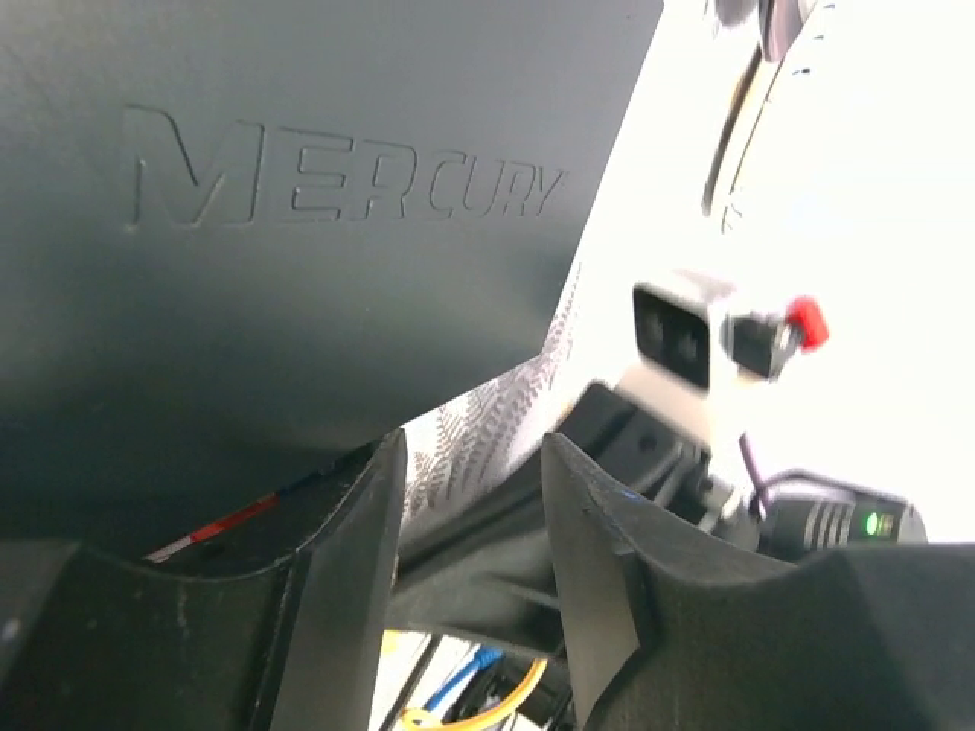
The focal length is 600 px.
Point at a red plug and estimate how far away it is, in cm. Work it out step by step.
Position in the image: (803, 312)
Edge pixels: (795, 300), (821, 347)
Size in pixels = √((821 − 795)² + (347 − 300)²) = 54 px
Physical size ≈ 2.0 cm
Distance = focal length × physical size ÷ size in pixels = 600 × 2.0 ÷ 54 = 22.2 cm
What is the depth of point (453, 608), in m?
0.207
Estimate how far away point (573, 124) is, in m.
0.137
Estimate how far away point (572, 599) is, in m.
0.104
